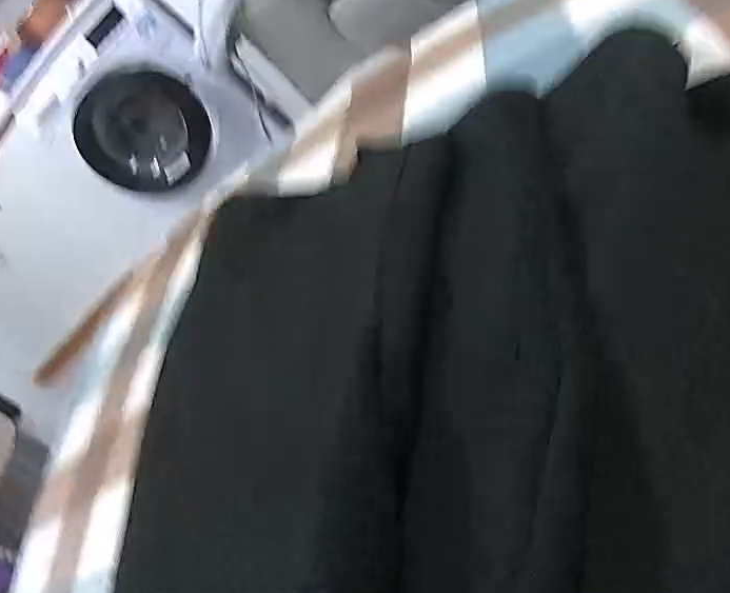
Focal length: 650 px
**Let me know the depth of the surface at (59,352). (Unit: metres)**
2.746 metres

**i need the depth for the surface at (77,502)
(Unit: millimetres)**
479 millimetres

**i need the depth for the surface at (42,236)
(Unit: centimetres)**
233.8 centimetres

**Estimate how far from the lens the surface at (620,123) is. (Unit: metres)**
0.236 metres

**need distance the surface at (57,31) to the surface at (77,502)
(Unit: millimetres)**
1916 millimetres

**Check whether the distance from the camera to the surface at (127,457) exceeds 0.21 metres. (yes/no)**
yes

